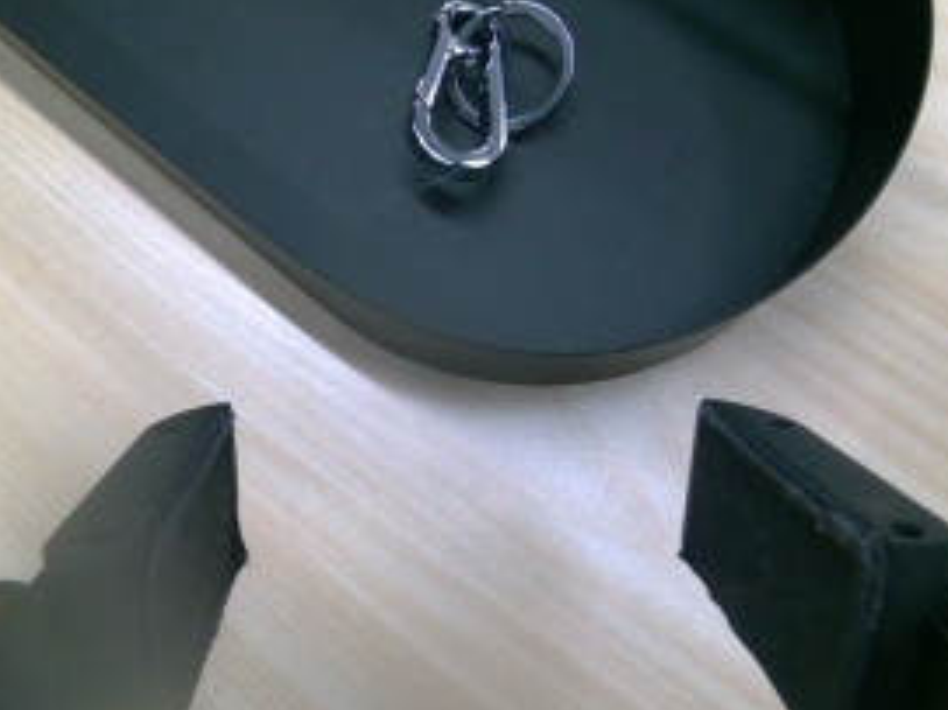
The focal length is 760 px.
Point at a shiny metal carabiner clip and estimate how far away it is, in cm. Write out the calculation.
Position in the image: (456, 40)
Opposite edges: (418, 87), (501, 87)
Span in the image = 501 - 418 = 83 px
Physical span ≈ 2.0 cm
Depth = focal length * physical span / span in the image = 760 * 2.0 / 83 = 18.3 cm
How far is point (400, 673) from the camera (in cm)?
16.2
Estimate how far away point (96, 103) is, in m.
0.18
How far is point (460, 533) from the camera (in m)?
0.17
